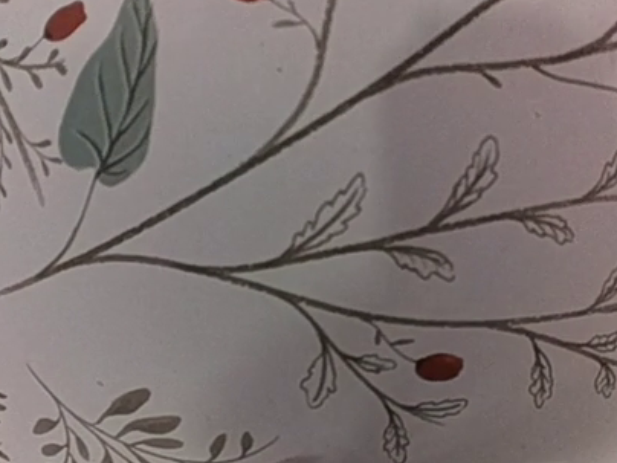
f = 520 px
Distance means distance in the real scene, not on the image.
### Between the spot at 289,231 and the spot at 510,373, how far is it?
Around 46 millimeters.

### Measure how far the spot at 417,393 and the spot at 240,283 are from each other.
Somewhere around 36 millimeters.

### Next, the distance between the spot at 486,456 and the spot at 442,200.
approx 51 millimeters

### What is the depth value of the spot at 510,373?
Looks like 85 millimeters.

